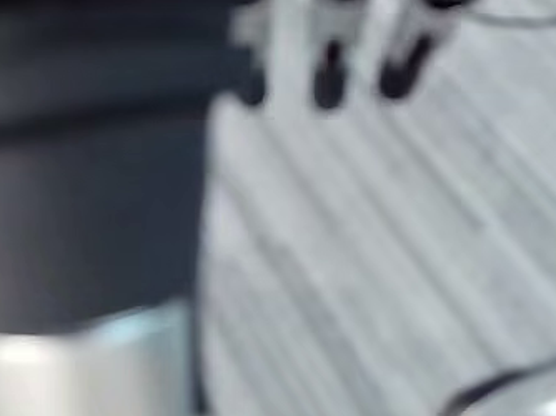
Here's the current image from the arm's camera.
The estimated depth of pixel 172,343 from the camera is 6 cm.
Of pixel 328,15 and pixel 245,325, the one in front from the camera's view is pixel 328,15.
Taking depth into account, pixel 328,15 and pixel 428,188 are 58 cm apart.
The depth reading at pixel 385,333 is 65 cm.
